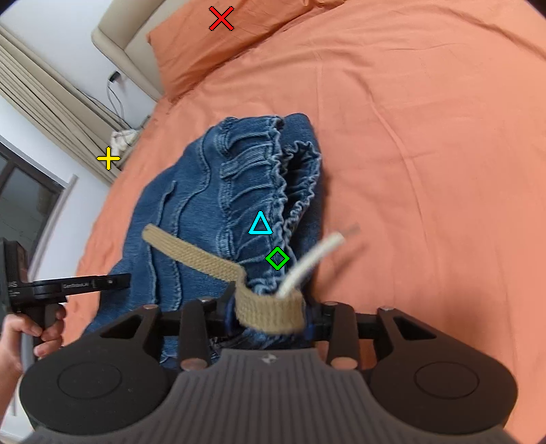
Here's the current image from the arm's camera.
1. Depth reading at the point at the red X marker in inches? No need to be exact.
21
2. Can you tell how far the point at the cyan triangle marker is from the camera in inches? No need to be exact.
5
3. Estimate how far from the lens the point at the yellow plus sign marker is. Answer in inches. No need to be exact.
55
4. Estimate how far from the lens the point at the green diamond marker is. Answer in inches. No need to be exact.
5
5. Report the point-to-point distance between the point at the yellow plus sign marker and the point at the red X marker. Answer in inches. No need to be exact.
50
